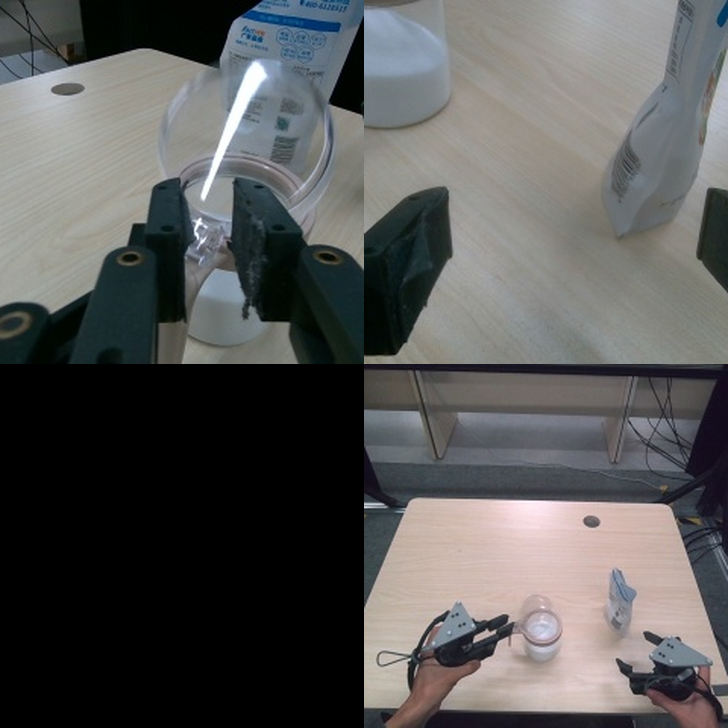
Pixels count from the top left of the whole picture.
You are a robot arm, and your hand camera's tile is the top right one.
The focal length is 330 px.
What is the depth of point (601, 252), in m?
0.171
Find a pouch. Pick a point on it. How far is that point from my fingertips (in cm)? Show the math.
Where the fingertips would meet: at (569, 207), depth ≈ 11.2 cm
Pouch: at (666, 144), depth ≈ 13.7 cm
Ahead = object depth - fingertip depth = 13.7 - 11.2 = 2.5 cm
Right of the fingertips ≈ 4.2 cm
Down from the fingertips ≈ -2.4 cm
Total distance = √(ahead² + right² + down²) = √(2.5² + 4.2² + (-2.4)²) = 5.4 cm
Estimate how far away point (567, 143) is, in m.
0.221
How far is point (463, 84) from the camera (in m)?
0.249
